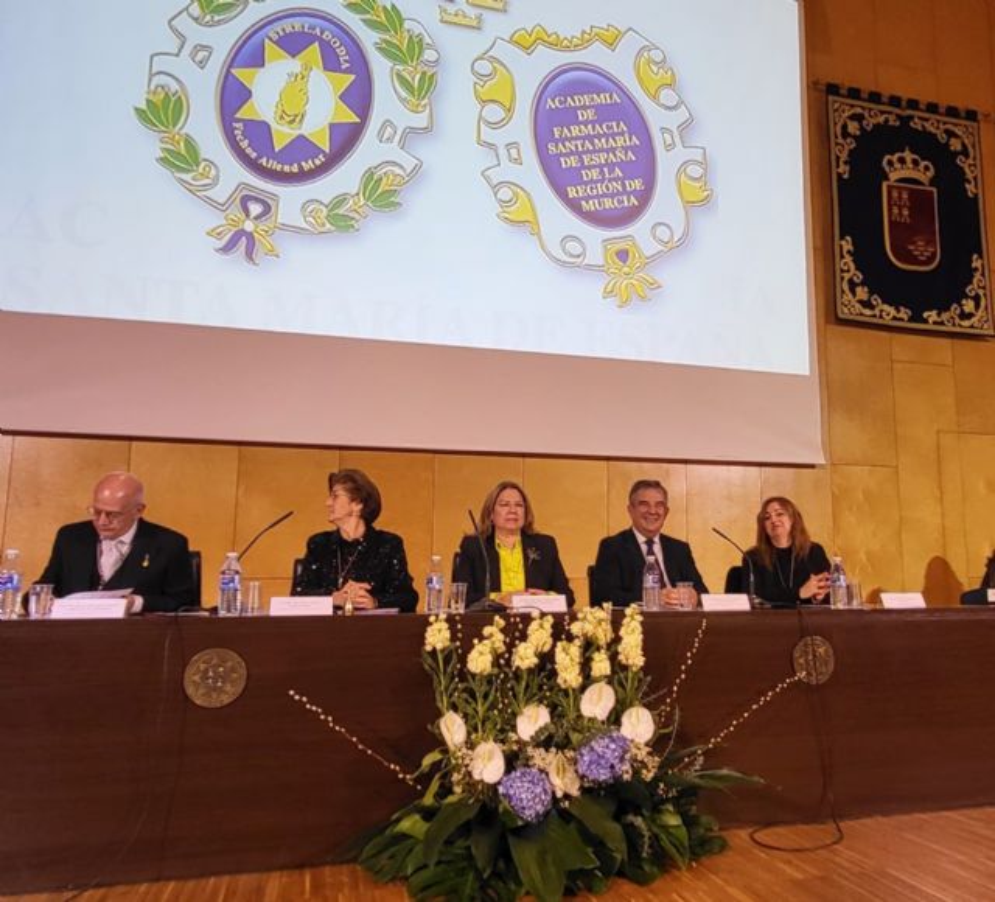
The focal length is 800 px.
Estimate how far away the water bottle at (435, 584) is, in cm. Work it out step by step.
Endpoints: (435, 555), (435, 614)
Actual size ≈ 15.9 cm
Apparent size = 614 − 555 = 59 px
Distance = focal length × actual size / apparent size = 800 × 15.9 / 59 = 215.6 cm
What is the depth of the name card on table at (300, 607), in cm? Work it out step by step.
Endpoints: (269, 606), (333, 606)
Actual size ≈ 14.5 cm
Apparent size = 333 − 269 = 64 px
Distance = focal length × actual size / apparent size = 800 × 14.5 / 64 = 181.2 cm
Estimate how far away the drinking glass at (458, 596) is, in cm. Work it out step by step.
Endpoints: (458, 582), (456, 613)
Actual size ≈ 7.9 cm
Apparent size = √((458 − 456)² + (613 − 582)²) = 31 px
Distance = focal length × actual size / apparent size = 800 × 7.9 / 31 = 203.9 cm
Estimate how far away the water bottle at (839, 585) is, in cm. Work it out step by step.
Endpoints: (839, 557), (840, 608)
Actual size ≈ 15.8 cm
Apparent size = √((840 − 839)² + (608 − 557)²) = 51 px
Distance = focal length × actual size / apparent size = 800 × 15.8 / 51 = 247.8 cm
